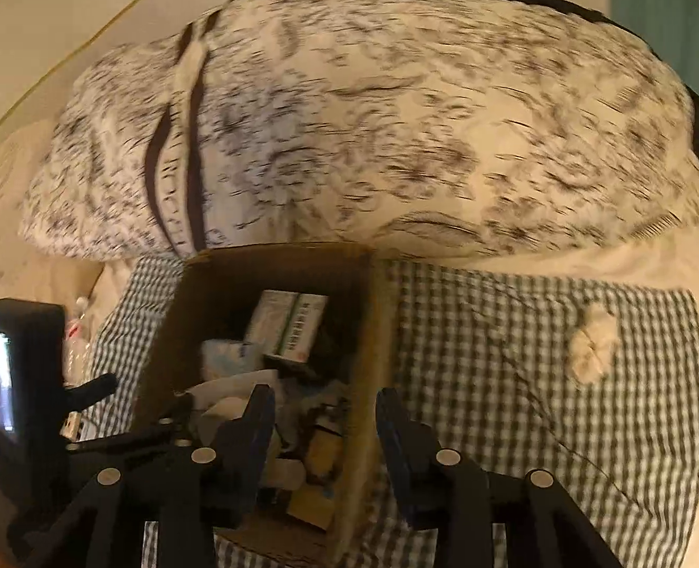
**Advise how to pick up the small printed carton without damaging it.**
Grip its sides gently, without crushing it.

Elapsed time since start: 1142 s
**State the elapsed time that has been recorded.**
The recorded elapsed time is 1142 seconds.

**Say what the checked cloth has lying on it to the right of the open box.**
A small, pale, crumpled-looking object is lying on the checked cloth to the right of the box.

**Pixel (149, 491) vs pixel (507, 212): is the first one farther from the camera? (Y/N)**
N

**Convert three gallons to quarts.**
12 quarts

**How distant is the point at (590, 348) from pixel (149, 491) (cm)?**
39.2

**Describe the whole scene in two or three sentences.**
An open cardboard box holding a small carton and assorted crumpled or wrapped items sits on a black-and-white checked cloth. A large pale cushion or bag with a dark floral print lies behind it. Black gripper fingers reach in from the bottom of the view, and a small pale object rests on the cloth to the right.

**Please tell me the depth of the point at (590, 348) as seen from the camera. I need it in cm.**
28.4

